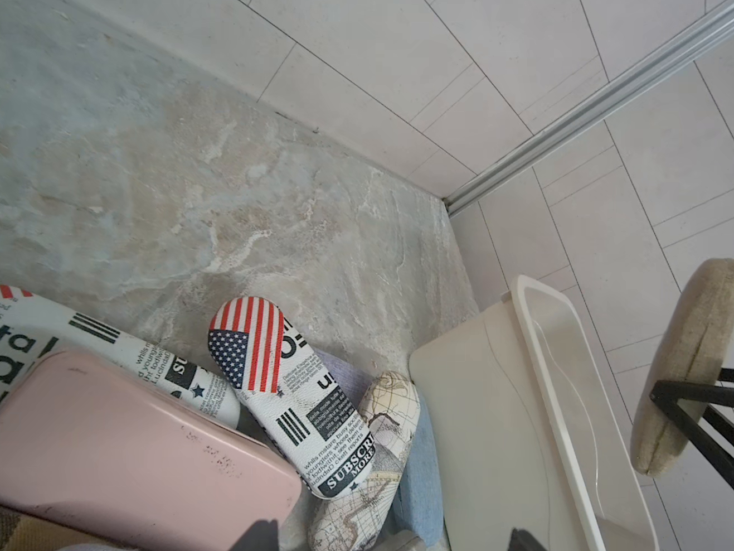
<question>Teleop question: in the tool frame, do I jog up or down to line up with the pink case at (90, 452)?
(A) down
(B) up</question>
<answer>A</answer>
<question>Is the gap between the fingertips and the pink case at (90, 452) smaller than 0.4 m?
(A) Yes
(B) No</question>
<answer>A</answer>
